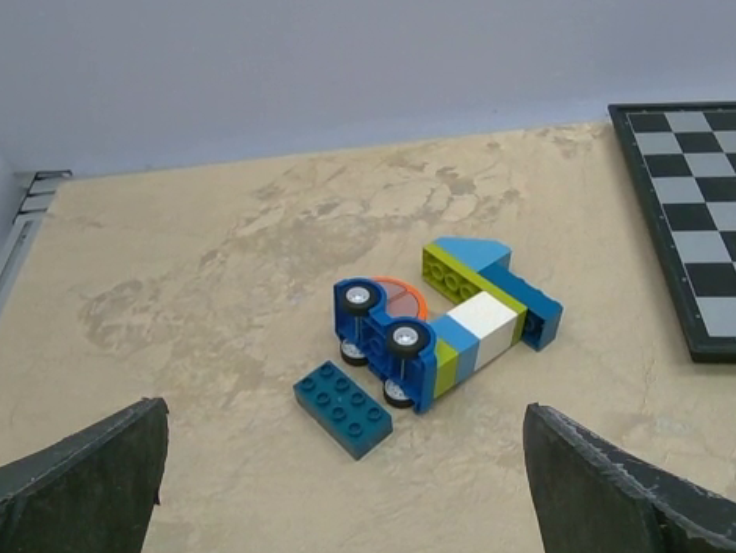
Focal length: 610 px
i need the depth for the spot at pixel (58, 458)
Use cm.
Depth: 10.1 centimeters.
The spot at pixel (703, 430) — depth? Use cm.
About 37.3 centimeters from the camera.
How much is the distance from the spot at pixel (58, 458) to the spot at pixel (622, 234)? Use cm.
48.8 centimeters
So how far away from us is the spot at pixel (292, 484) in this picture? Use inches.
Around 14.6 inches.
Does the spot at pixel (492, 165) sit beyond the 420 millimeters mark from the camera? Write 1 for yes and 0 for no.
1
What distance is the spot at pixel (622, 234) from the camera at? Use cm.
The depth is 50.6 centimeters.
